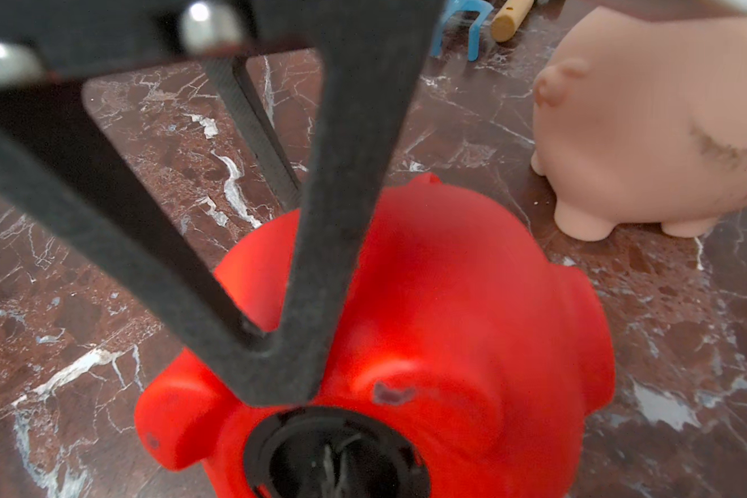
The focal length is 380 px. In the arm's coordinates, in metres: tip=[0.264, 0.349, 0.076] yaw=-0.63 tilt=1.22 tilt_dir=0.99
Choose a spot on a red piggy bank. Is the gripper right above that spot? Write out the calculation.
Red piggy bank: pixel (472, 356)
Where the gripper would land: (332, 462)
Gap right in the picture ≈ 0.031 m
Gap up in the picture ≈ 0.008 m
Picture right, in the arm's axes = (cos(yaw), sin(yaw)) = (cos(-0.63), sin(-0.63)) = (0.808, -0.589)
Picture up, in the arm's axes = (-sin(yaw), cos(yaw)) = (0.589, 0.808)
Move = gap right * picture right + gap up * picture up = 0.031 * (0.808, -0.589) + 0.008 * (0.589, 0.808) = (0.030, -0.012) m
New position = tip + move = (0.264, 0.349) + (0.030, -0.012) = (0.294, 0.337) m
Distance to move = sqrt(0.030^2 + (-0.012)^2) = 0.032 m
Lined up (within 0.02 m)? 0.032 >= 0.02, so no
